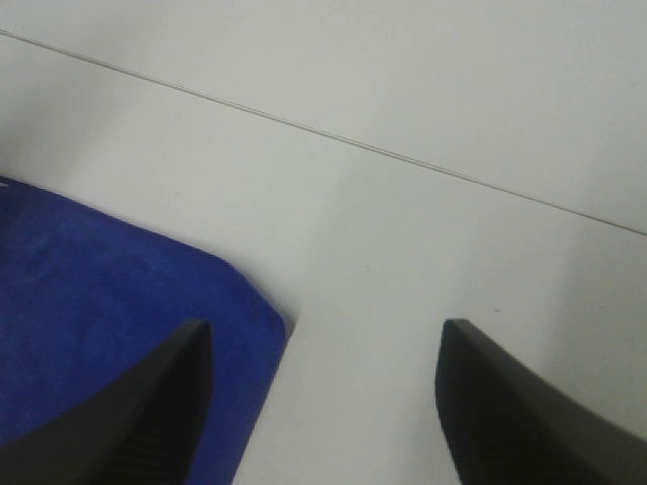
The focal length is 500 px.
So how far away from us is point (228, 156) in this picture? Tell me briefly.
The scene depth at point (228, 156) is 39.5 cm.
Depth estimate for point (463, 365), please. Tell me briefly.
Point (463, 365) has a depth from the camera of 10.3 cm.
What distance separates point (141, 136) from the camera? Tell me briefly.
The distance between the lens and point (141, 136) is 41.1 cm.
depth from camera for point (325, 343)
Use a full sentence.
Seen from the camera, point (325, 343) lies at a depth of 32.2 cm.
Depth reading at point (541, 134)? Tell me briefly.
In camera coordinates, point (541, 134) has a depth of 37.7 cm.
How far is point (141, 136) to point (541, 134)? Tell me briefly.
The straight-line distance between point (141, 136) and point (541, 134) is 31.0 cm.
Estimate how far point (325, 343) lies from point (228, 156) in the physical scene. Tell me briefly.
Between point (228, 156) and point (325, 343), the distance is 16.6 cm.
Say the depth of point (80, 132). Tell me briefly.
The camera is separated from point (80, 132) by 41.7 cm.
